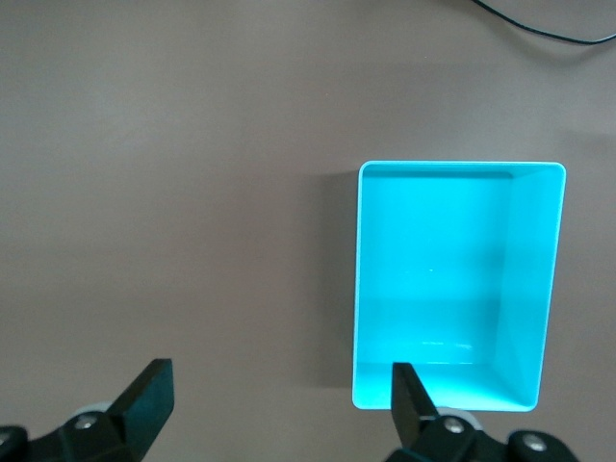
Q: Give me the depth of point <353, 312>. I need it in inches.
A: 22.5 inches
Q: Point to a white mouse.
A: white mouse not found
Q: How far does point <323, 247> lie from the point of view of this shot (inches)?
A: 21.8 inches
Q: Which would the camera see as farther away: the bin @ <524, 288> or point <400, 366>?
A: the bin @ <524, 288>
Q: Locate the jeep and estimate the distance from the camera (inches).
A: can't see any jeep
